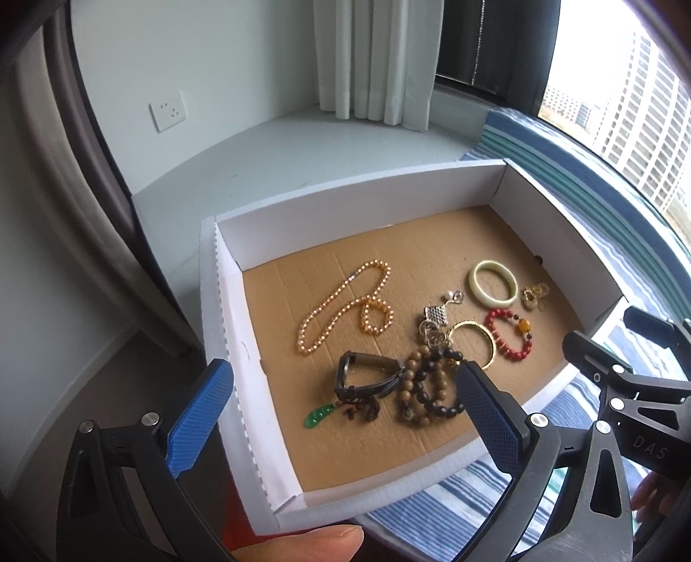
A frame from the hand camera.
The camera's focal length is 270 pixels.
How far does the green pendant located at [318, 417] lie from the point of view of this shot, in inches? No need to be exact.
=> Estimated at 10 inches.
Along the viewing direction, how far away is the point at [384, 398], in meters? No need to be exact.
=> The point at [384, 398] sits about 0.25 meters away.
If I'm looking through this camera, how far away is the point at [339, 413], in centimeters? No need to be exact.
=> Its depth is about 25 centimeters.
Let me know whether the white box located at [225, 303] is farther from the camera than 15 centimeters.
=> yes
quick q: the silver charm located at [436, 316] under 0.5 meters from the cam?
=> yes
